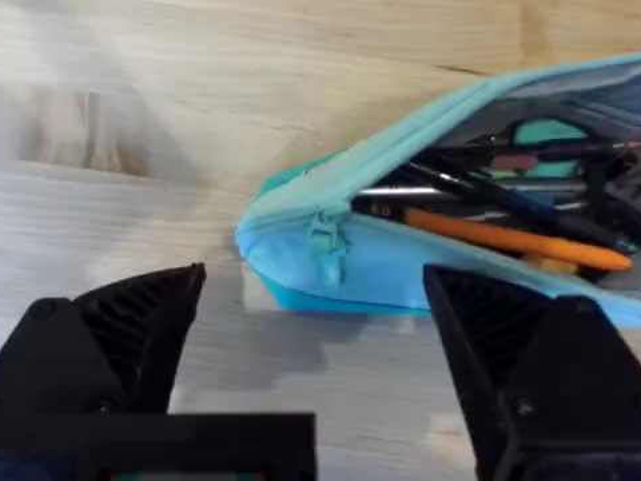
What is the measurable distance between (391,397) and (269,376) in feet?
0.23

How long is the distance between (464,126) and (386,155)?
0.283ft

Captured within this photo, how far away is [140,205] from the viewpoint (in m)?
0.28

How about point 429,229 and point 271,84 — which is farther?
point 271,84

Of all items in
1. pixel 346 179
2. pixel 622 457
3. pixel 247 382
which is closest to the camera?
pixel 622 457

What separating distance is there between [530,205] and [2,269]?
0.974ft

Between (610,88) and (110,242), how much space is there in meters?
0.27

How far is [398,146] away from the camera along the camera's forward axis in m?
0.19

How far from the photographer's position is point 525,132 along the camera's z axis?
0.858ft

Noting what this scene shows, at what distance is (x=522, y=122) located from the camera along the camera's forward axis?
262mm

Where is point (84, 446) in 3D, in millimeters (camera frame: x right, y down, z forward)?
(-58, 51, 120)

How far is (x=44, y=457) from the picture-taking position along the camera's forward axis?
12.2 cm

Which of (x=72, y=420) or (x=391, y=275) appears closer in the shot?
(x=72, y=420)

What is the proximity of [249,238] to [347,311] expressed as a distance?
0.238ft

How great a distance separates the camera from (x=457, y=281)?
0.18 m

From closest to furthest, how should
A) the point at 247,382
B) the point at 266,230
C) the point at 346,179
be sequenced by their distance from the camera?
the point at 346,179 → the point at 266,230 → the point at 247,382

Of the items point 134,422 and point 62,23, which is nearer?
point 134,422

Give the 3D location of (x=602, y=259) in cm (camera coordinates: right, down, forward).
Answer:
(14.0, 1.0, 24.6)

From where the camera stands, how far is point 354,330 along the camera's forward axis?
0.28 meters

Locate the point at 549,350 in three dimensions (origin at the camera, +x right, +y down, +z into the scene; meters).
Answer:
(0.066, 0.032, 0.144)

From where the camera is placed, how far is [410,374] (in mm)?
284

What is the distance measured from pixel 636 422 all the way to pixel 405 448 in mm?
180

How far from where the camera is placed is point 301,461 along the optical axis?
0.11 metres
